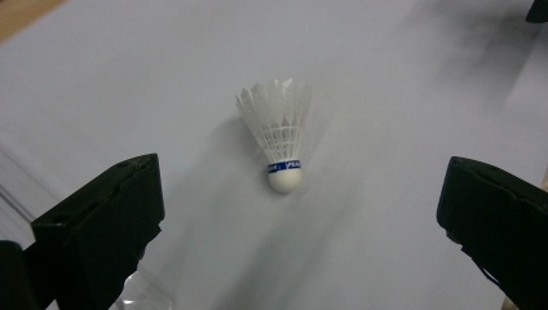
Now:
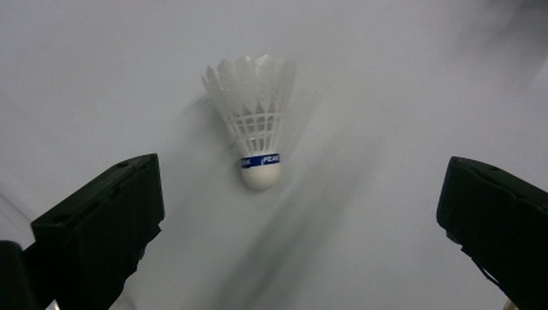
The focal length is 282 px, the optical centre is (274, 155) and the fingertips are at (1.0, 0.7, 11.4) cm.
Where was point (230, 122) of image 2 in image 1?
[259, 134]
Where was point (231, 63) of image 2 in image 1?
[263, 86]
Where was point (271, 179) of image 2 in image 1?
[294, 182]
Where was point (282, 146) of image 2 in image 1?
[301, 157]
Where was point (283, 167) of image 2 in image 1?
[303, 174]
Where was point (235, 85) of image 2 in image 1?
[266, 103]
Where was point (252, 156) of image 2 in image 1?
[278, 163]
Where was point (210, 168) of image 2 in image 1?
[237, 176]
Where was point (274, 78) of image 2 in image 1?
[296, 97]
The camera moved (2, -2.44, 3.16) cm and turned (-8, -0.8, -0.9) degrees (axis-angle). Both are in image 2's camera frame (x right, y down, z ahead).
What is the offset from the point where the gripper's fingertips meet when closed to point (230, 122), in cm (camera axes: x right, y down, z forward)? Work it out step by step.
Same point in image 1: (259, 134)
Lens distortion: small
With the camera's turn undone = (259, 134) rotated by (8, 0.8, 0.9) degrees = (263, 94)
Shift in x = 263 - 230 = 33 px
Pixels from centre = 263 - 274 = -11 px
Depth = (focal length * move right - pixels from centre * move ahead) / shift = (282 * 2 - (-11) * 3.16) / 33 = (564 - (-34.76)) / 33 = 598.76 / 33 = 18.1 cm
Right of the camera = (x - centre x) * depth / focal length = (230 - 274) * 18.1 / 282 = -2.8 cm
Down from the camera = (y - centre y) * depth / focal length = (122 - 155) * 18.1 / 282 = -2.1 cm
From the fingertips = (right, down, depth) - fingertips = (-2.8, -2.1, 18.1) - (1.0, 0.7, 11.4) = (-3.8, -2.8, 6.7) cm
If I closed now, would that point be between the fingertips? no
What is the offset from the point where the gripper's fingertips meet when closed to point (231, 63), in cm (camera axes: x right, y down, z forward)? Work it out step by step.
Same point in image 1: (263, 86)
Lens distortion: small
With the camera's turn undone = (263, 86) rotated by (8, 0.8, 0.9) degrees = (268, 42)
Shift in x = 268 - 231 = 37 px
Pixels from centre = 268 - 274 = -6 px
Depth = (focal length * move right - pixels from centre * move ahead) / shift = (282 * 2 - (-6) * 3.16) / 37 = (564 - (-18.96)) / 37 = 582.96 / 37 = 15.8 cm
Right of the camera = (x - centre x) * depth / focal length = (231 - 274) * 15.8 / 282 = -2.4 cm
Down from the camera = (y - centre y) * depth / focal length = (63 - 155) * 15.8 / 282 = -5.2 cm
From the fingertips = (right, down, depth) - fingertips = (-2.4, -5.2, 15.8) - (1.0, 0.7, 11.4) = (-3.4, -5.9, 4.4) cm
If I closed now, would that point be between the fingertips? no
